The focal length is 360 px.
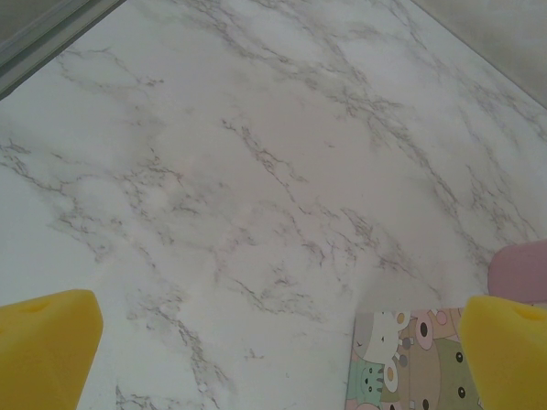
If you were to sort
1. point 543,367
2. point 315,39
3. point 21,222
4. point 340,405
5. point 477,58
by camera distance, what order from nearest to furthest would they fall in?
point 543,367 → point 21,222 → point 340,405 → point 315,39 → point 477,58

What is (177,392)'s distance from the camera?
25.4 cm

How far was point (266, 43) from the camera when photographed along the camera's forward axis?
0.374 m

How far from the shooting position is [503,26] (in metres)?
0.473

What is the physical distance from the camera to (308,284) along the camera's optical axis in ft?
1.016

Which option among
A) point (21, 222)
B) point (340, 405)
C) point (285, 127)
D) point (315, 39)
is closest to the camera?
point (21, 222)

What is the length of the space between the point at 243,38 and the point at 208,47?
0.040 metres

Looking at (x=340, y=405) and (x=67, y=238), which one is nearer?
(x=67, y=238)

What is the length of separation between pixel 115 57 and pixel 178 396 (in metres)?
0.284

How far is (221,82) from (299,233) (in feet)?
0.532

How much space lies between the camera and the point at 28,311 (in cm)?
7.9

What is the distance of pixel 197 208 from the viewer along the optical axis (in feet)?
0.979

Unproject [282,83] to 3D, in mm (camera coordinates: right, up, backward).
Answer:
(9, 125, -365)

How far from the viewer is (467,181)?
0.408 metres

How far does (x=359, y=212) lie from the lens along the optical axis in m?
0.348

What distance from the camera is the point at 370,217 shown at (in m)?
0.351

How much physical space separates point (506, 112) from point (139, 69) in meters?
0.458

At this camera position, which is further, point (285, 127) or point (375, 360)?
point (285, 127)

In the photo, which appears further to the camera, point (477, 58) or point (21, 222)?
point (477, 58)

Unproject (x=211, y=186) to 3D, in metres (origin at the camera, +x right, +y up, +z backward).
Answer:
(-0.054, 0.016, -0.308)

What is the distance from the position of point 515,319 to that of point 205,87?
1.033ft

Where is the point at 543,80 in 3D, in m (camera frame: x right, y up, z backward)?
(0.388, 0.178, -0.502)

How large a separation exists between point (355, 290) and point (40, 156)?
0.282m
